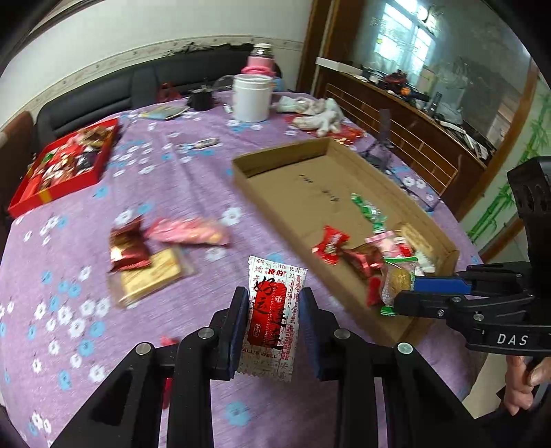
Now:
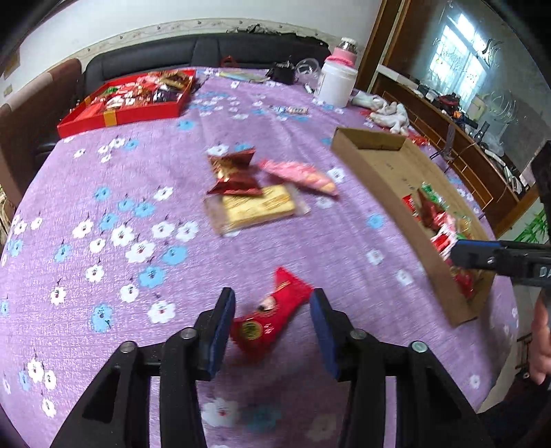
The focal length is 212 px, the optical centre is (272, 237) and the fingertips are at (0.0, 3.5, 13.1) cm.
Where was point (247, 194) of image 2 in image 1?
[137, 268]
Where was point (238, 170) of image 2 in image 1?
[129, 245]
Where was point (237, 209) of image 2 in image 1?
[131, 283]
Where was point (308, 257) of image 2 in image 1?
[196, 318]
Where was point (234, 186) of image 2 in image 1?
[126, 262]
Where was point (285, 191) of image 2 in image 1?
[172, 254]
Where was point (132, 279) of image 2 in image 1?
[75, 350]
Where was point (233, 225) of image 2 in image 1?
[131, 298]
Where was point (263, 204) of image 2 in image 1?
[151, 274]
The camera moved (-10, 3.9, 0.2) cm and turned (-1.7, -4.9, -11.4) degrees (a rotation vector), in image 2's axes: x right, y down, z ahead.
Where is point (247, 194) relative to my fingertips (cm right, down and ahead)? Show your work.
In image 1: (137, 268)
Lens distortion: too large to triangulate
Depth by eye ≈ 19.6 cm
Right of the camera = (x - centre x) · depth / focal length = (247 - 272) · 19.6 / 212 = -2.3 cm
Down from the camera = (y - centre y) · depth / focal length = (194 - 237) · 19.6 / 212 = -4.0 cm
From the fingertips = (right, down, depth) - fingertips = (-2.3, -4.0, 19.6) - (0.0, 3.5, 13.1) = (-2.3, -7.5, 6.5) cm
Between the fingers? no
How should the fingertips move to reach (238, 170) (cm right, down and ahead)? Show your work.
In image 1: (129, 245)
Lens distortion: too large to triangulate
Depth by eye ≈ 19.6 cm
Right of the camera ≈ -3.3 cm
Down from the camera ≈ -6.4 cm
From the fingertips = (right, down, depth) - fingertips = (-3.3, -6.4, 19.6) - (0.0, 3.5, 13.1) = (-3.3, -9.9, 6.5) cm
Between the fingers? no
